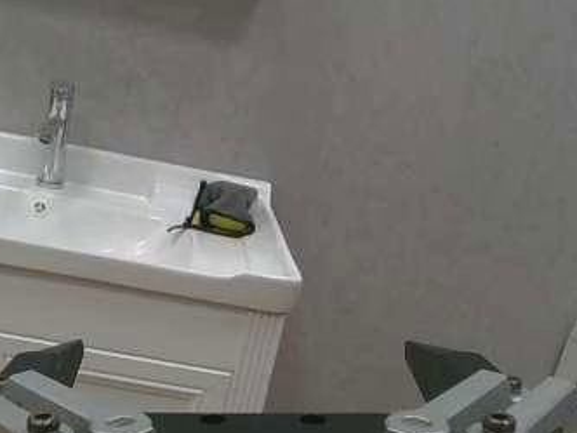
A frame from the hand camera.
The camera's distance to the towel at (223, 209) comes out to 1.15 meters.
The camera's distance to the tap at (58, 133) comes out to 1.14 meters.
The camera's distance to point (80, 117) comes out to 1.23 meters.
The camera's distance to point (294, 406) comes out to 1.44 meters.
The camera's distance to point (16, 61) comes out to 1.18 meters.
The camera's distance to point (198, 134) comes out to 1.27 meters.
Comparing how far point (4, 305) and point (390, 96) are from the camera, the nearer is point (4, 305).
